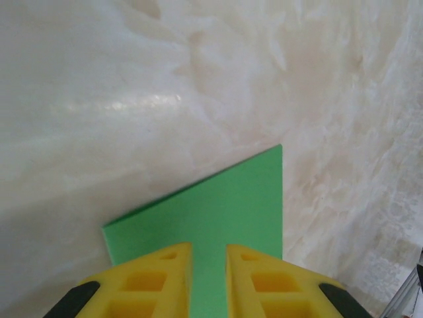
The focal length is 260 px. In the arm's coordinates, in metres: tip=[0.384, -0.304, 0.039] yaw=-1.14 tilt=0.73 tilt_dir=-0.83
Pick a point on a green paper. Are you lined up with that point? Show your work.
Green paper: pixel (228, 198)
Where the gripper would land, going straight down: (178, 234)
Offset right in the image ~ 0.028 m
Offset up in the image ~ 0.009 m
Image right, in the arm's axes = (cos(yaw), sin(yaw)) = (cos(-1.14), sin(-1.14)) = (0.418, -0.909)
Image up, in the arm's axes = (-sin(yaw), cos(yaw)) = (0.909, 0.418)
Move = offset right * image right + offset up * image up = 0.028 * (0.418, -0.909) + 0.009 * (0.909, 0.418) = (0.020, -0.022) m
Target = tip + move = (0.384, -0.304) + (0.020, -0.022) = (0.404, -0.326) m
Length of the move = sqrt(0.020**2 + (-0.022)**2) = 0.030 m
Lined up (within 0.02 m)? 0.030 >= 0.02, so no
